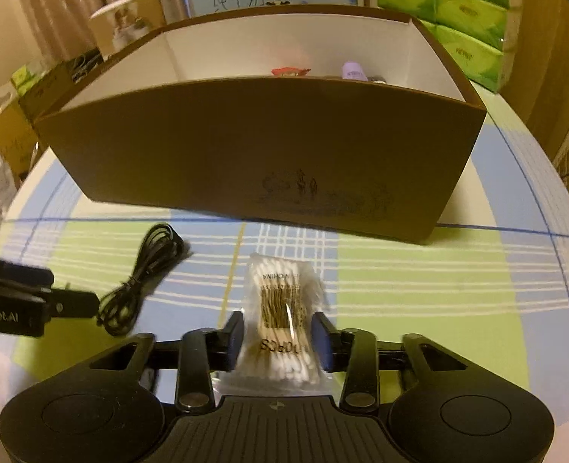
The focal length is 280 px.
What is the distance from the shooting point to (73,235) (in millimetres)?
241

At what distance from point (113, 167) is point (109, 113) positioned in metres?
0.064

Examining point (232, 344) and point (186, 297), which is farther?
point (186, 297)

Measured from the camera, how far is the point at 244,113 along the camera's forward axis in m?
0.141

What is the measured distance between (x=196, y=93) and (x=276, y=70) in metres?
0.237

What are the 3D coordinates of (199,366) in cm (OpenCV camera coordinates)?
(-2.3, 3.7, 6.8)

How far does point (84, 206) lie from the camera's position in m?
0.263

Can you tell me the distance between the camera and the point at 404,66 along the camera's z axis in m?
0.290

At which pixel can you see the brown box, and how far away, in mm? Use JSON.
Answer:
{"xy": [262, 155], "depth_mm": 165}

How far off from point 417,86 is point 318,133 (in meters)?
0.193

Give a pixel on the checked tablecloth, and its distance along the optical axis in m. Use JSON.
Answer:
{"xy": [410, 291], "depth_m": 0.178}

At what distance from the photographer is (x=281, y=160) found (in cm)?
16.5

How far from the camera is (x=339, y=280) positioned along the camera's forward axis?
0.190 meters

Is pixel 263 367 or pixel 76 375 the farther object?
pixel 263 367

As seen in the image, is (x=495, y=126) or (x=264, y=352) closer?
(x=264, y=352)

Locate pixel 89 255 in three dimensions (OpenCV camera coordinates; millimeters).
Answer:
(-186, 20, 223)

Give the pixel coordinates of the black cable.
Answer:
(141, 280)

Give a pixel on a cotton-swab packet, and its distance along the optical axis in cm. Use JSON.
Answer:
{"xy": [283, 318], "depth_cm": 12.8}

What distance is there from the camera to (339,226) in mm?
206

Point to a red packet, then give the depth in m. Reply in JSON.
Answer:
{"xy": [290, 71], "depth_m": 0.318}

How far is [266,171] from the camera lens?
0.177 metres

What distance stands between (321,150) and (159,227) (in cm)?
14.1
